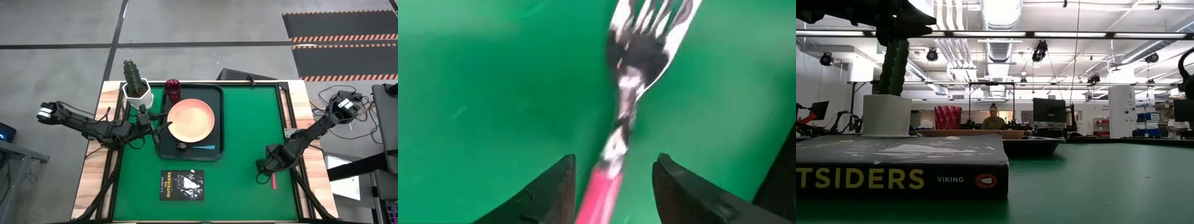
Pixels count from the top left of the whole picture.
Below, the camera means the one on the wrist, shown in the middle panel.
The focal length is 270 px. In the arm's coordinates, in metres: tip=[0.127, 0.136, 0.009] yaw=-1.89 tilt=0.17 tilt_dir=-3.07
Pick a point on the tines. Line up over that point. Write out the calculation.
Tines: at (650, 26)
Spot straight below the gripper: (616, 154)
Offset right in the picture ~ 0.011 m
Offset up in the picture ~ 0.052 m
Picture right, in the arm's axes = (cos(yaw), sin(yaw)) = (cos(-1.89), sin(-1.89)) = (-0.314, -0.949)
Picture up, in the arm's axes = (-sin(yaw), cos(yaw)) = (0.949, -0.314)
Move = offset right * picture right + offset up * picture up = 0.011 * (-0.314, -0.949) + 0.052 * (0.949, -0.314) = (0.046, -0.027) m
Target = tip + move = (0.127, 0.136) + (0.046, -0.027) = (0.173, 0.109) m
Distance to move = sqrt(0.046**2 + (-0.027)**2) = 0.053 m
Already lined up (within 0.02 m)? 0.053 >= 0.02, so no
